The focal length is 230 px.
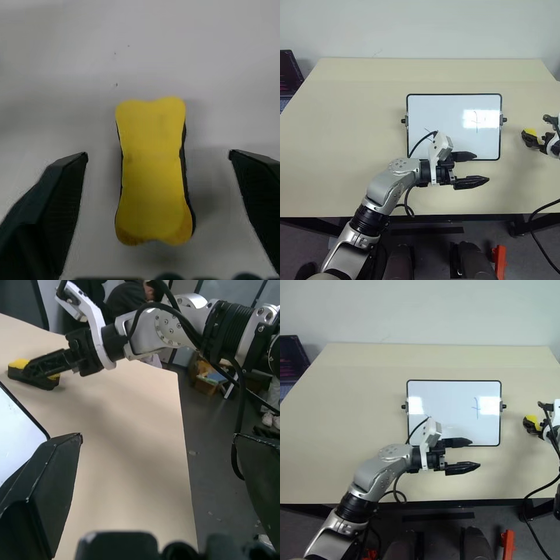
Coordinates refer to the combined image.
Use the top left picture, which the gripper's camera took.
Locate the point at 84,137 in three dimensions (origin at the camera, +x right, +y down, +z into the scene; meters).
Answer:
(-0.031, -0.001, 0.128)

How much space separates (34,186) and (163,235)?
0.052 meters

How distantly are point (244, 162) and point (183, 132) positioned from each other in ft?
0.102

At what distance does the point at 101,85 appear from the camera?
14.3 cm

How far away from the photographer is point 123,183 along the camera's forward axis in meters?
0.100

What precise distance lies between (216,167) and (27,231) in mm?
87

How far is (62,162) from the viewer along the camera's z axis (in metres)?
0.083

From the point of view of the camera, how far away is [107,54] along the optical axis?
153 millimetres

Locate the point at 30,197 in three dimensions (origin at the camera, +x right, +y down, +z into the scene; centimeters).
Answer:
(-3.1, 1.6, 6.5)

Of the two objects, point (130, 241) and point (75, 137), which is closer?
point (130, 241)

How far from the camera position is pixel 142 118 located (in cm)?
11.4

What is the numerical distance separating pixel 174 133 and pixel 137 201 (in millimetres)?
35

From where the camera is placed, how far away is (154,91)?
0.137 meters

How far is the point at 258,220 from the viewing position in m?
0.082

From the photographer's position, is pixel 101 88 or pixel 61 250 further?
pixel 101 88

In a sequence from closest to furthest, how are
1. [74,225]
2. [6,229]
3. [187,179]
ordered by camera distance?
[6,229], [74,225], [187,179]

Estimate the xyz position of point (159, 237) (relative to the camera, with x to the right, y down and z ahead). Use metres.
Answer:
(0.007, 0.038, 0.090)

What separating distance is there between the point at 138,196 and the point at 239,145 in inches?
2.30

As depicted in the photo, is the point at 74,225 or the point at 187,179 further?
the point at 187,179

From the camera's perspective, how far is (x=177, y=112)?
113 millimetres

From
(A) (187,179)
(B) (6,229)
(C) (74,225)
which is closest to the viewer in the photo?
(B) (6,229)

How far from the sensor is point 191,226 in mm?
93

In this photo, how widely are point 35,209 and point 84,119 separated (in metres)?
0.078
